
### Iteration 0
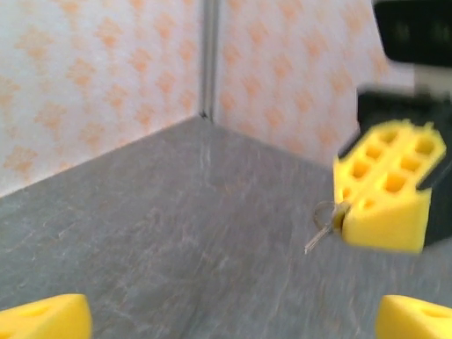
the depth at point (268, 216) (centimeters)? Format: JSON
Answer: {"answer_cm": 57.6}
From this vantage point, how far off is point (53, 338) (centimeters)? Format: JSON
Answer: {"answer_cm": 7.6}

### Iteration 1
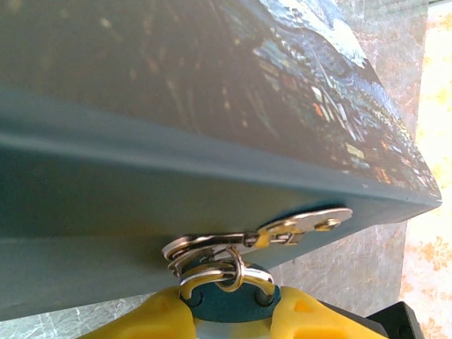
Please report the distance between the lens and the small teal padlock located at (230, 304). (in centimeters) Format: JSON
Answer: {"answer_cm": 8.1}
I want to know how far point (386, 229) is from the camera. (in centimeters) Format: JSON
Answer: {"answer_cm": 47.4}
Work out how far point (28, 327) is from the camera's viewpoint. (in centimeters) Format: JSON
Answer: {"answer_cm": 13.6}
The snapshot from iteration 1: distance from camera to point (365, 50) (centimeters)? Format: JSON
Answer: {"answer_cm": 39.2}
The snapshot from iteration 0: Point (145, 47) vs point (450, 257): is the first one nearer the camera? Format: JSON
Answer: {"answer": false}
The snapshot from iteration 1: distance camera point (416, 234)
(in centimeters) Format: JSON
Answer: {"answer_cm": 61.8}
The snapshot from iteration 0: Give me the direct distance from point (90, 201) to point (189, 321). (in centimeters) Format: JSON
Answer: {"answer_cm": 28.8}
